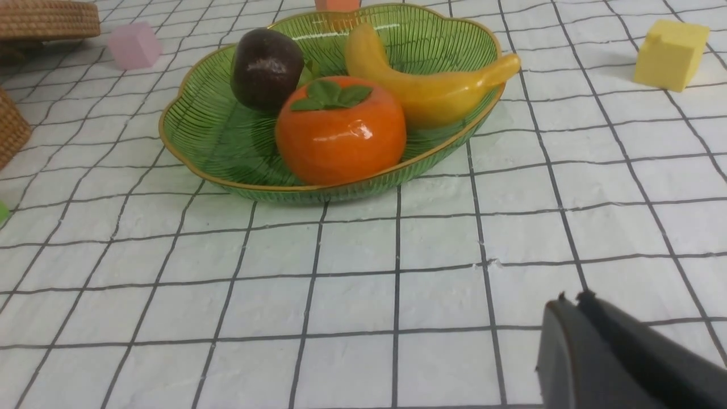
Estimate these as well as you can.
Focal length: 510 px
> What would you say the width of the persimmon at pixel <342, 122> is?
8 centimeters.
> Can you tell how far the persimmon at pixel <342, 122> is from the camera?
29 centimeters.
